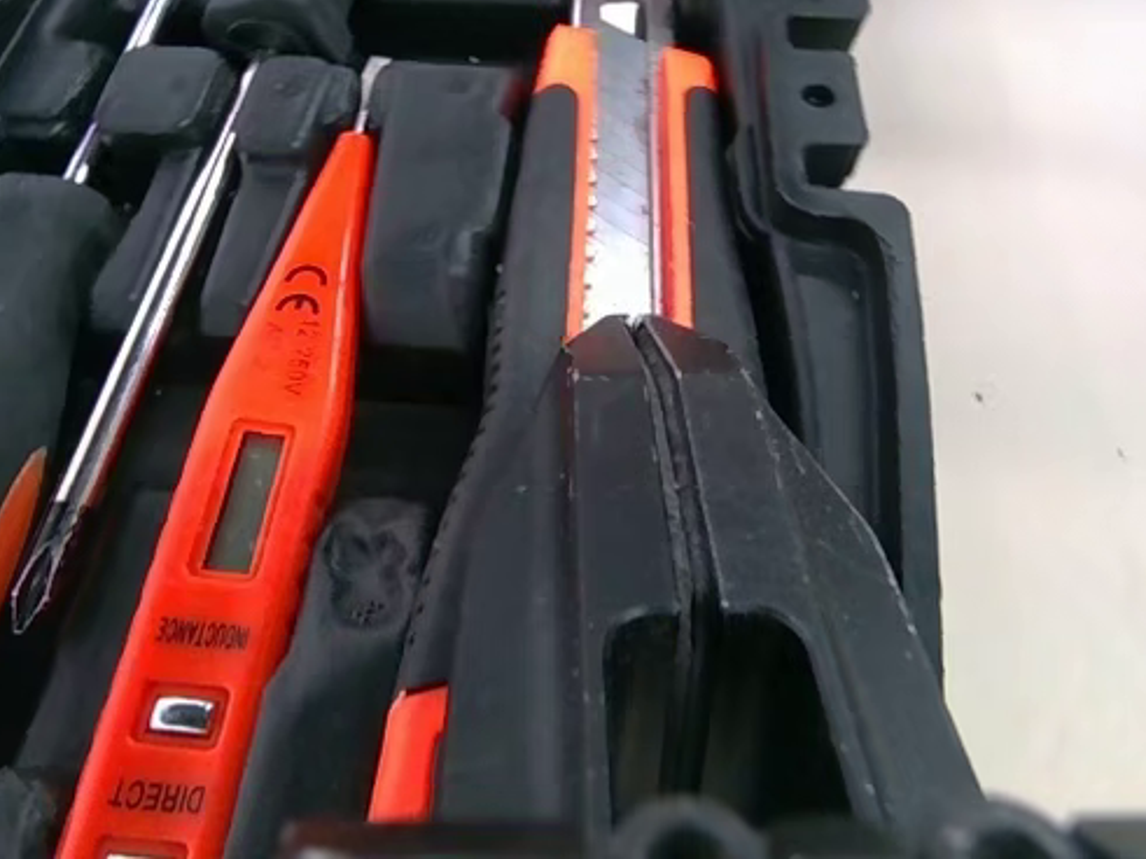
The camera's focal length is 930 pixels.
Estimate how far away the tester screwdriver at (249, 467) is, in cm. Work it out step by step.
Physical size ≈ 1.8 cm
Edge pixels: (190, 448), (332, 494)
Apparent size = sqrt((332 - 190)^2 + (494 - 448)^2) = 149 px
Depth = focal length * physical size / apparent size = 930 * 1.8 / 149 = 11.2 cm
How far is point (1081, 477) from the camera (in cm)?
13.0
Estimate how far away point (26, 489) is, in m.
0.114
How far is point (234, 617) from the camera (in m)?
0.100
